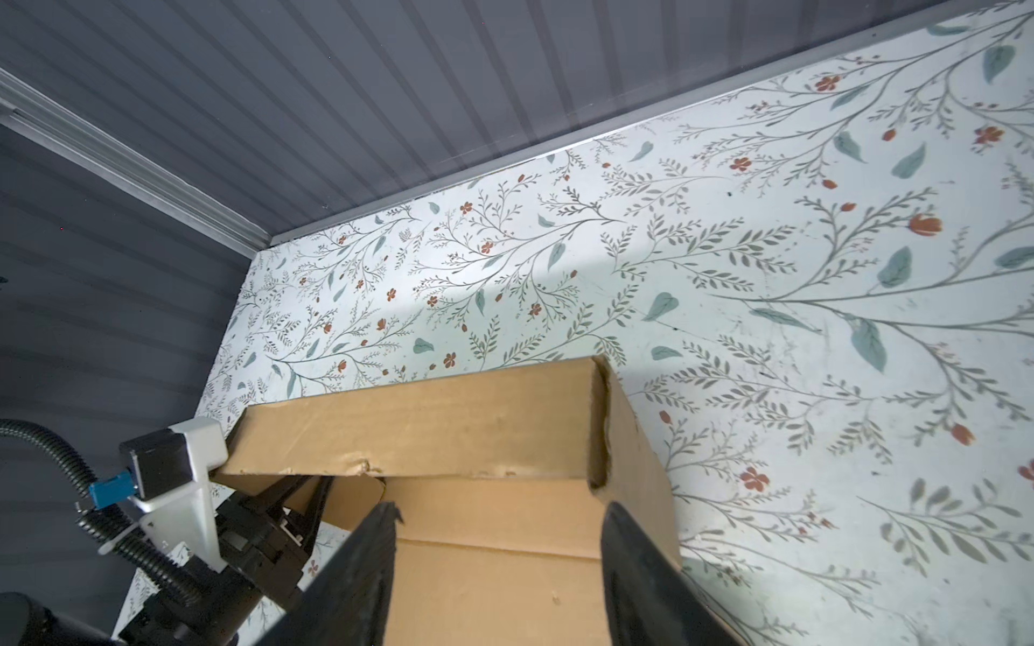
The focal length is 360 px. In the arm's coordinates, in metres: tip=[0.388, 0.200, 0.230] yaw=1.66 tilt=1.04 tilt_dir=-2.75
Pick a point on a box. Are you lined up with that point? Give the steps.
Box: pixel (501, 456)
Where the gripper would land if it went straight down: (630, 522)
Gap right in the image ≈ -0.019 m
Gap up in the image ≈ 0.022 m
Image right, in the arm's axes = (cos(yaw), sin(yaw)) = (cos(1.66), sin(1.66)) = (-0.089, 0.996)
Image up, in the arm's axes = (-sin(yaw), cos(yaw)) = (-0.996, -0.089)
Move = gap right × image right + gap up × image up = -0.019 × (-0.089, 0.996) + 0.022 × (-0.996, -0.089) = (-0.020, -0.021) m
New position = tip + move = (0.388, 0.200) + (-0.020, -0.021) = (0.368, 0.179) m
Length of the move = √((-0.020)² + (-0.021)²) = 0.029 m
Lined up (within 0.02 m)? 0.029 ≥ 0.02, so no
